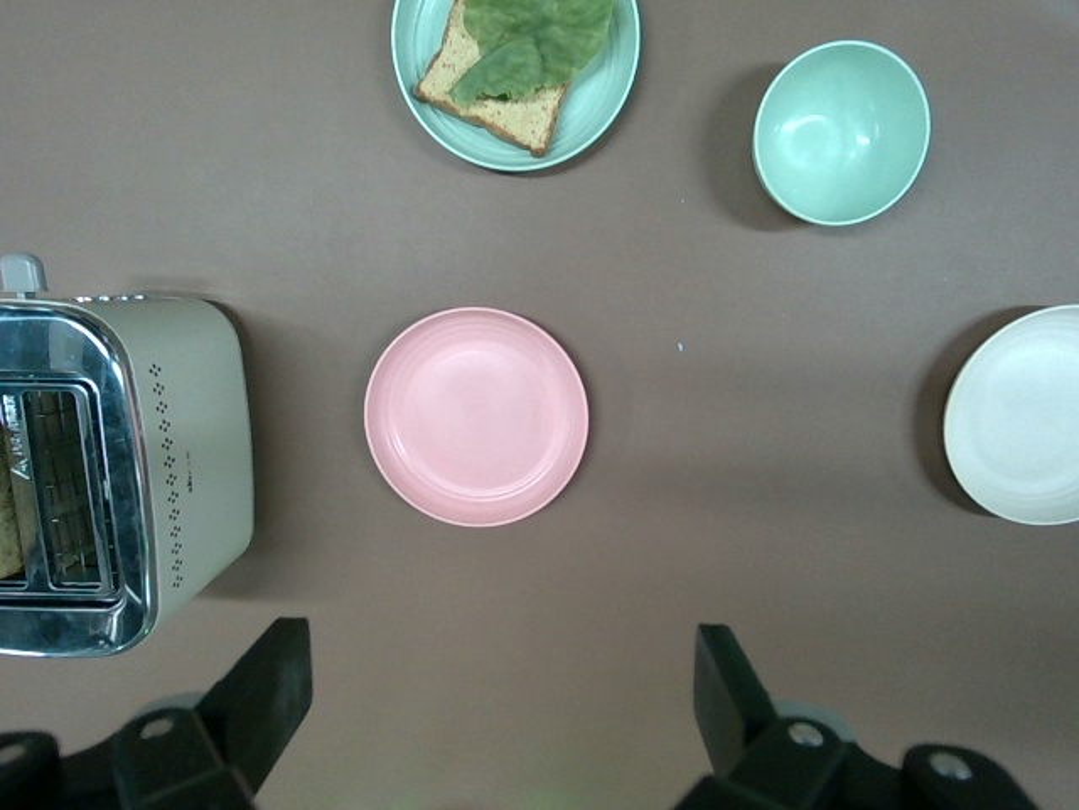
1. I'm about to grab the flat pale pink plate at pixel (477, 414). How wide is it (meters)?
roughly 0.203 m
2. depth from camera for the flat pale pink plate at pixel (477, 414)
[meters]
roughly 0.601 m
